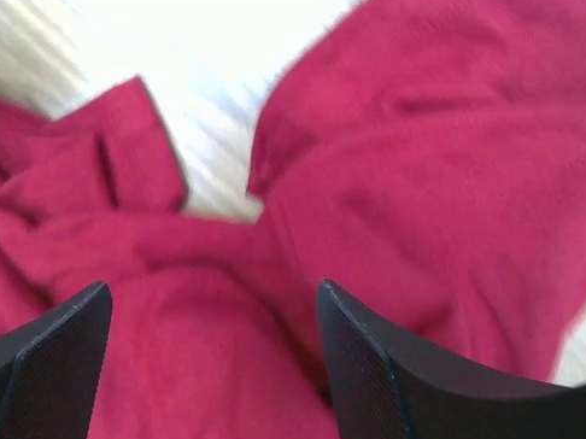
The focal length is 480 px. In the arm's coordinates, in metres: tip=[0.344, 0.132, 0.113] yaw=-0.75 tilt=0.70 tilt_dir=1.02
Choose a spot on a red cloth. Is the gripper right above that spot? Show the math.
Red cloth: at (432, 164)
Spot straight below the gripper: (248, 231)
Error right in the image ≈ 0.087 m
Error up in the image ≈ 0.034 m
Image right, in the arm's axes = (cos(yaw), sin(yaw)) = (cos(-0.75), sin(-0.75)) = (0.732, -0.682)
Image up, in the arm's axes = (-sin(yaw), cos(yaw)) = (0.682, 0.732)
Move = error right · image right + error up · image up = 0.087 · (0.732, -0.682) + 0.034 · (0.682, 0.732) = (0.087, -0.034) m
Target = tip + move = (0.344, 0.132) + (0.087, -0.034) = (0.431, 0.098) m
Distance to move = √(0.087² + (-0.034)²) = 0.093 m
Lined up (within 0.02 m)? 0.093 ≥ 0.02, so no
